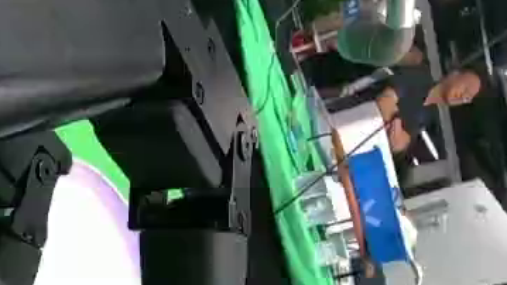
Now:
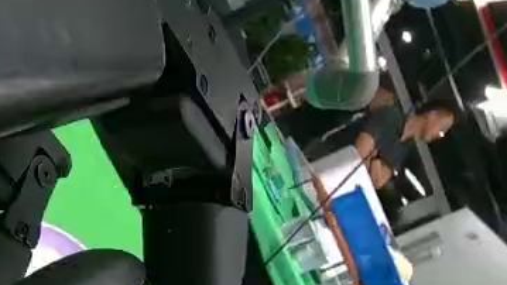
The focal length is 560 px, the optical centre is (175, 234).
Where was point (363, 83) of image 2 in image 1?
[396, 41]
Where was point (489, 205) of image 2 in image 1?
[500, 177]
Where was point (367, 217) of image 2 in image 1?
[381, 179]
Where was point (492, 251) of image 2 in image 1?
[496, 226]
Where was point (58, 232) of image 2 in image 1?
[91, 169]
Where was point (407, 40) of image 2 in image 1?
out of view
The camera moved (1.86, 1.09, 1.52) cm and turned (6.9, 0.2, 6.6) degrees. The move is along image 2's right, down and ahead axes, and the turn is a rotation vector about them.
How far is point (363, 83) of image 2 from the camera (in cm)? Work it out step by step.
Same point in image 1: (396, 41)
Lens distortion: small
Without the rotation = (396, 41) rotated by (-6.9, -0.2, -6.6) degrees = (367, 91)
Shift in y = 91 - 83 = 8 px, too small to triangulate
Depth ~ 159.6 cm
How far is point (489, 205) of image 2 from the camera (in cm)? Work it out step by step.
Same point in image 1: (500, 177)
Lens distortion: small
Without the rotation = (500, 177) rotated by (-6.9, -0.2, -6.6) degrees = (490, 208)
Shift in y = 208 - 205 = 3 px, too small to triangulate
Depth ~ 526.9 cm
